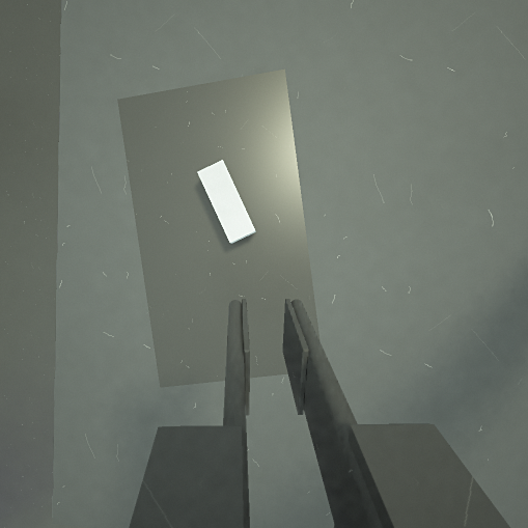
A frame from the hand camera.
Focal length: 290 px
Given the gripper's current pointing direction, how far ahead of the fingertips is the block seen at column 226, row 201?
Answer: Approx. 24.0 cm.
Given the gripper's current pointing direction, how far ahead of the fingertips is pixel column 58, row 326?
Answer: Approx. 23.6 cm.
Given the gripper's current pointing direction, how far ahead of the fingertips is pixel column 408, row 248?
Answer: Approx. 23.7 cm.
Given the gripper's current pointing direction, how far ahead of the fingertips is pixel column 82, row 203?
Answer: Approx. 28.1 cm.
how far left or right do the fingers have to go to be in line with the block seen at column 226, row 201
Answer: Left: 2.2 cm.
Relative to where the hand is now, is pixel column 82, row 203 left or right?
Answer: Left.
